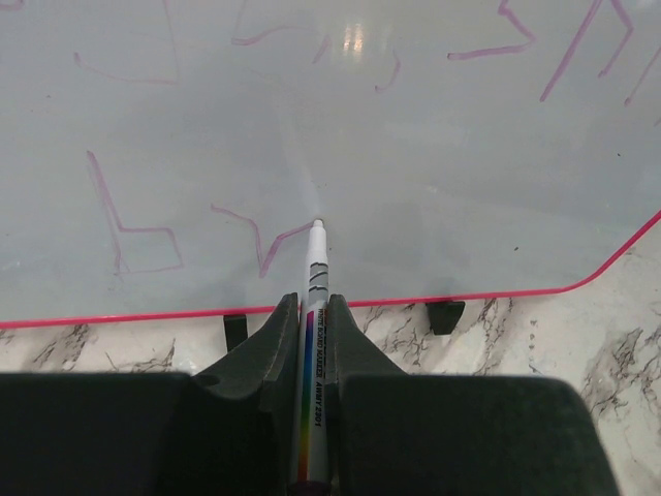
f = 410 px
So how far away from us is the surface at 14,184 in this picture? Roughly is fine. Reply in plain English.
Answer:
I'd estimate 15cm.
Is the distance from the camera to the surface at 18,151 smaller than the distance from the camera to the surface at 406,198?
Answer:
Yes
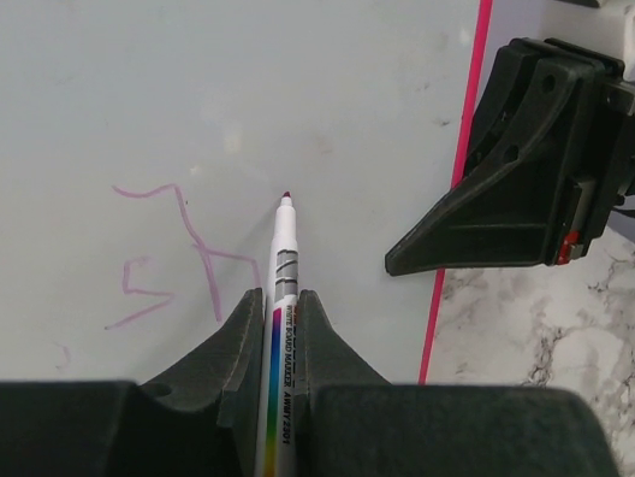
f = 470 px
So how far away from us is the surface at 456,186 in this picture? Roughly is fine. Reply in plain English.
Answer:
I'd estimate 23cm.
Is the distance from the camera to the surface at 530,251 smaller than the distance from the camera to the surface at 358,359?
Answer:
No
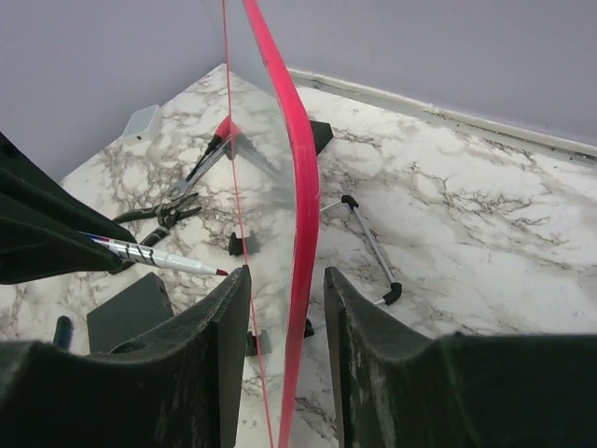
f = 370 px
So how far away from us is the surface at 145,103 in this picture? Roughly is fine. Reply in plain English.
Answer:
I'd estimate 88cm.
Is the distance from the camera to the surface at 493,208 smaller than the distance from the camera to the surface at 122,243?
Answer:
No
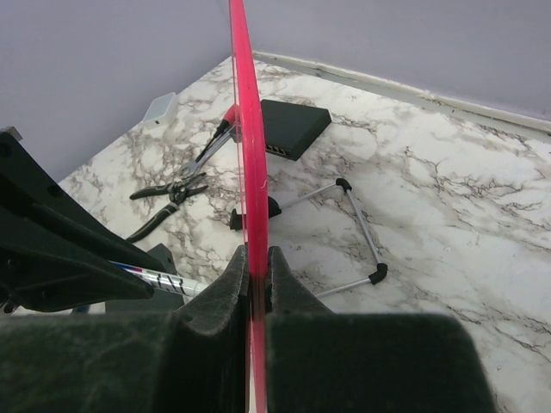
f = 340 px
So how far away from us is the surface at 95,142 in this picture? Roughly is fine. Reply in plain English.
Answer:
I'd estimate 87cm.
Is the distance from the camera to the surface at 64,331 smaller than the distance from the camera to the surface at 338,222?
Answer:
Yes
